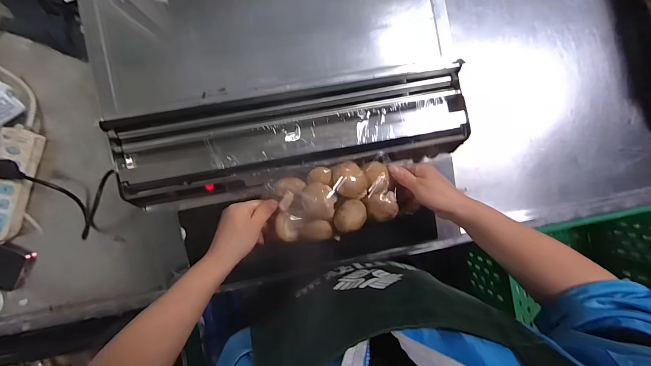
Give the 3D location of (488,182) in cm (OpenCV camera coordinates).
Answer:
(33.7, -0.1, 62.0)

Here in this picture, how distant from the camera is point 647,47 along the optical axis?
609 millimetres

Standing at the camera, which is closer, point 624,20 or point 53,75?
point 53,75

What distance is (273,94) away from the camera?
0.41m

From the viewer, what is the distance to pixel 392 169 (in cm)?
42.9

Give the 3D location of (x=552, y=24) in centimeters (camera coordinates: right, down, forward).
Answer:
(46.6, -32.4, 61.6)

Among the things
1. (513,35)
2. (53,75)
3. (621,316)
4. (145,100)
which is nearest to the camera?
(621,316)

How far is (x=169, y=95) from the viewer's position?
1.300 ft

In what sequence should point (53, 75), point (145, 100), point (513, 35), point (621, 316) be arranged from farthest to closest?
point (513, 35) → point (53, 75) → point (145, 100) → point (621, 316)

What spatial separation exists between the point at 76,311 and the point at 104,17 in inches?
19.00

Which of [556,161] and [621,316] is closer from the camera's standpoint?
[621,316]

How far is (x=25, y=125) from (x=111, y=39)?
287 millimetres

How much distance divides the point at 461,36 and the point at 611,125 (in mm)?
364

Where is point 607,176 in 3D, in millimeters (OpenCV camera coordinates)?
(591, -13, 631)

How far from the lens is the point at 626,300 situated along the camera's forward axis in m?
0.30

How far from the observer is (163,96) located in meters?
0.40

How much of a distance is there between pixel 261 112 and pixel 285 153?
6.7 cm

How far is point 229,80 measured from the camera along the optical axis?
15.89 inches

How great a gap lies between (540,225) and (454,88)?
13.51 inches

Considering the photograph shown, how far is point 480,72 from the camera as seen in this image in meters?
0.60

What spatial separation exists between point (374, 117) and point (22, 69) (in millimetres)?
627

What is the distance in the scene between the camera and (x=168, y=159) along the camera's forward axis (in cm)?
42.0

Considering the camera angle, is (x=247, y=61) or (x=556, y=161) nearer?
(x=247, y=61)
